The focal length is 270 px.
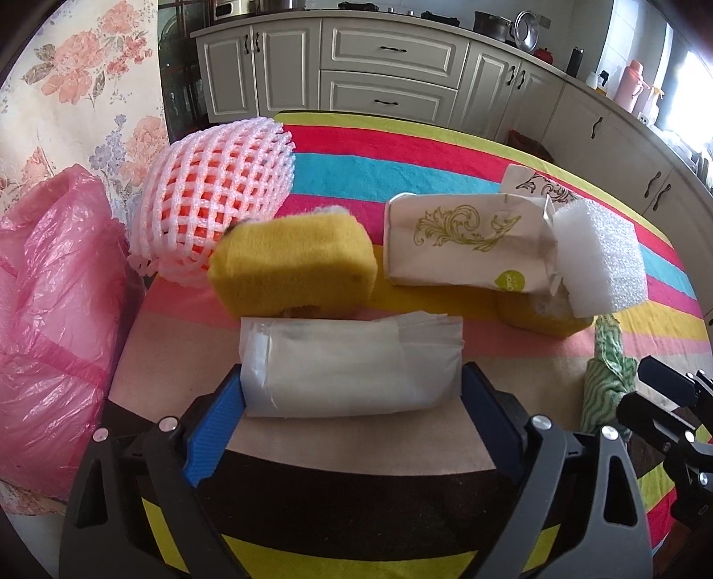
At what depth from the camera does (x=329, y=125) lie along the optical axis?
26.6 centimetres

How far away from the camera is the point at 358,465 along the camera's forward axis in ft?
0.338

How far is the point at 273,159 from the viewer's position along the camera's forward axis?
134 millimetres

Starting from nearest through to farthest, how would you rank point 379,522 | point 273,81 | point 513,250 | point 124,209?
point 379,522 < point 513,250 < point 124,209 < point 273,81

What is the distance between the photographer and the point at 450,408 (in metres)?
0.119

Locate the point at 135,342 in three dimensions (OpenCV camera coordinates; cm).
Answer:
(-13.0, 2.9, 12.3)

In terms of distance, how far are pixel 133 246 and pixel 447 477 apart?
0.178 meters

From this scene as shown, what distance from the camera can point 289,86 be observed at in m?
1.184

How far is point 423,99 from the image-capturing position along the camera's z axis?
1.182 meters

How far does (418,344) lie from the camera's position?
10.8cm

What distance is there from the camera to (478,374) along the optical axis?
0.097m

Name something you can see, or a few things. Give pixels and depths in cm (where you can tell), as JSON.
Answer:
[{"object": "printed paper packet", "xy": [468, 243], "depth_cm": 12.9}, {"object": "white tissue pack", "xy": [350, 363], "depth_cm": 10.5}, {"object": "white foam block", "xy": [597, 263]}, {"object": "pink foam net", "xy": [214, 209]}, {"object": "pink trash bag", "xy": [54, 321]}, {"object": "yellow sponge", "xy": [294, 263], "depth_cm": 9.5}]

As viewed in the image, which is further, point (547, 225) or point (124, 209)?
point (124, 209)

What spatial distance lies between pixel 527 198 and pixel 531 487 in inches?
4.48

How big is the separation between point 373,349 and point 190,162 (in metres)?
0.118

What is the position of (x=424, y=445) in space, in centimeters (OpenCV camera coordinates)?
(3.2, 6.9, 10.9)

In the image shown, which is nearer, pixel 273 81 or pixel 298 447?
pixel 298 447

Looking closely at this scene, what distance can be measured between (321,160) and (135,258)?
0.564 feet
